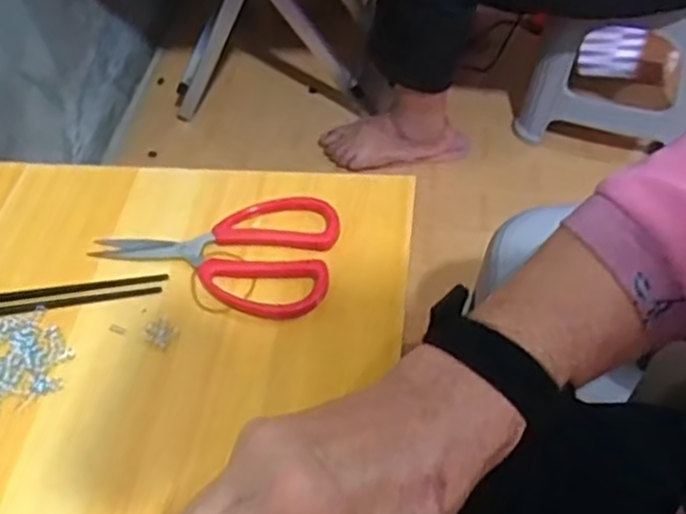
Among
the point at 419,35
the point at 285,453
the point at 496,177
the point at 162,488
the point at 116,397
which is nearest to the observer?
the point at 285,453

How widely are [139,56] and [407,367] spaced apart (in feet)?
4.350

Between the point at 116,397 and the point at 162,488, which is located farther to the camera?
the point at 116,397

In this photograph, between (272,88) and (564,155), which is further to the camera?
(272,88)

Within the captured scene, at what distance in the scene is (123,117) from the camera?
1428 mm

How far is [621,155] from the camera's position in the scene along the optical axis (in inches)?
50.28

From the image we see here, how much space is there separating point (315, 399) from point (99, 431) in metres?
0.123

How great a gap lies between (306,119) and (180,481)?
3.715ft

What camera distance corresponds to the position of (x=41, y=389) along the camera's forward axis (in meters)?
0.434

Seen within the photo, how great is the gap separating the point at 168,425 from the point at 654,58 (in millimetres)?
1352

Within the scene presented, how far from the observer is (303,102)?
145.7cm

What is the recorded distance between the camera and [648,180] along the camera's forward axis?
1.110 ft

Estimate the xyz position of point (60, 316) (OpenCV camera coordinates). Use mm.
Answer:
(-180, 38, 471)

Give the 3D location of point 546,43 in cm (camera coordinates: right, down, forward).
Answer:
(40.6, -42.5, 149.1)

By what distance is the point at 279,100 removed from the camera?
1.444m

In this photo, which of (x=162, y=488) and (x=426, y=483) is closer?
(x=426, y=483)

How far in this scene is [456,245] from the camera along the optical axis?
1.178 metres

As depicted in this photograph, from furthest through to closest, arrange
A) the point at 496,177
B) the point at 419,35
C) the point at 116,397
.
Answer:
the point at 419,35
the point at 496,177
the point at 116,397

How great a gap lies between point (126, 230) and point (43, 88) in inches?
28.96

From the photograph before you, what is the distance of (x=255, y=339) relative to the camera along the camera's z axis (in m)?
0.455

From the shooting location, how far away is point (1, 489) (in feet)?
1.298

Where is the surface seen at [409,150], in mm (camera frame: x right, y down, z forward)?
(112, -181, 1263)

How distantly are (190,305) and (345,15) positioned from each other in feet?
3.849
